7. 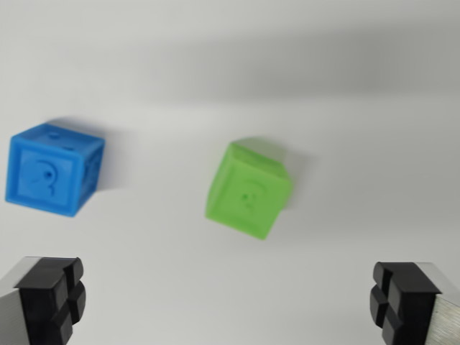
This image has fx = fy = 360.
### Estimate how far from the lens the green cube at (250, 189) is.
I'd estimate 286 mm.

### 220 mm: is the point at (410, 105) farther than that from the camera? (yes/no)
yes

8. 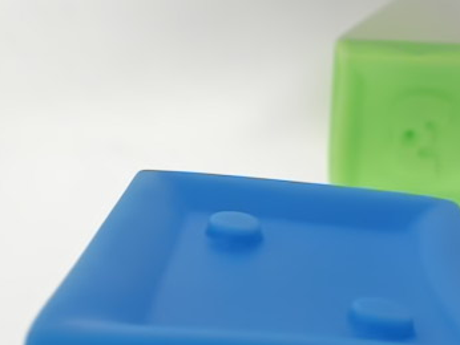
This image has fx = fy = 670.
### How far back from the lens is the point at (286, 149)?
Roughly 273 mm.

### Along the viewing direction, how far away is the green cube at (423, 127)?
The camera is 215 mm from the green cube at (423, 127).

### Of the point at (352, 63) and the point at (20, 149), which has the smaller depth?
That would be the point at (352, 63).

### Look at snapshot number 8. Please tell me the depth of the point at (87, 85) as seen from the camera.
Maybe 275 mm.

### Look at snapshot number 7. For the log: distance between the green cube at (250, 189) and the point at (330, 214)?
Estimated: 105 mm.

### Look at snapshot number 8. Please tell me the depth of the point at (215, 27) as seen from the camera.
263 mm from the camera.

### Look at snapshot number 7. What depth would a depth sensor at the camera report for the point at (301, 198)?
Maybe 343 mm.

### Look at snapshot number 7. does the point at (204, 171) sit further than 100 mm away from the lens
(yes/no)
yes

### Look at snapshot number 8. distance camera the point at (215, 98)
Estimated at 271 mm.

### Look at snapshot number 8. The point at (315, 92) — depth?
Looks like 266 mm.

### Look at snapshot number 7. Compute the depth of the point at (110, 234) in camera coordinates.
The point at (110, 234) sits about 352 mm away.

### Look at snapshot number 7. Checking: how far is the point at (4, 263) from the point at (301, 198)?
Estimated: 297 mm.

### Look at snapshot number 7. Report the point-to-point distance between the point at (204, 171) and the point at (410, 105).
Looks like 189 mm.

